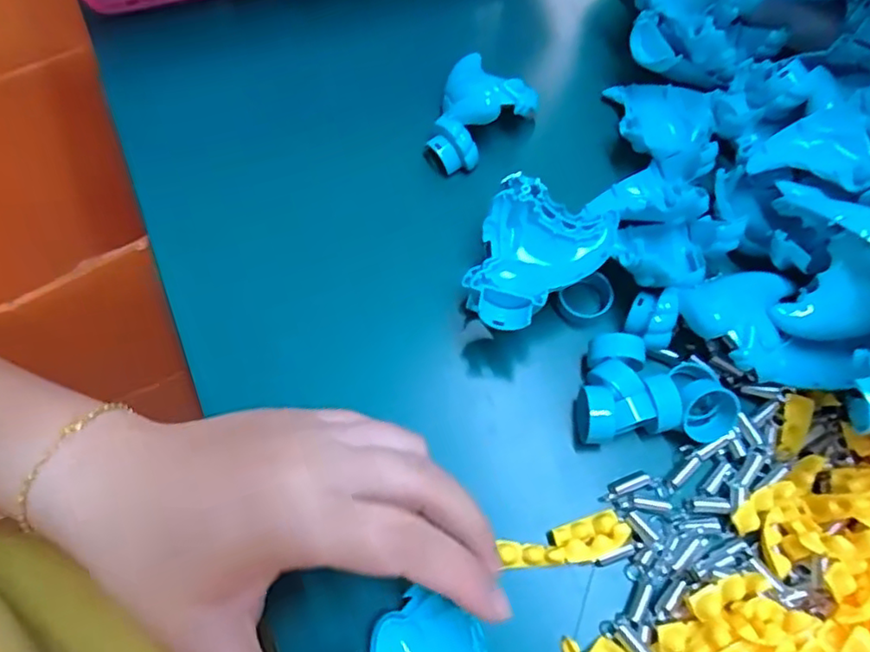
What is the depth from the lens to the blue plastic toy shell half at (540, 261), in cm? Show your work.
Edge pixels: (545, 186), (483, 324)
Actual size across the view: about 6.8 cm
Size in pixels = sqrt((545 - 483)^2 + (324 - 186)^2) = 151 px
Focal length: about 620 px
Depth = focal length * actual size / size in pixels = 620 * 6.8 / 151 = 27.9 cm
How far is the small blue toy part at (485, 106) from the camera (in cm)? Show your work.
Edge pixels: (432, 164), (518, 78)
Actual size across the view: about 6.5 cm
Size in pixels = sqrt((518 - 432)^2 + (164 - 78)^2) = 122 px
Depth = focal length * actual size / size in pixels = 620 * 6.5 / 122 = 33.0 cm
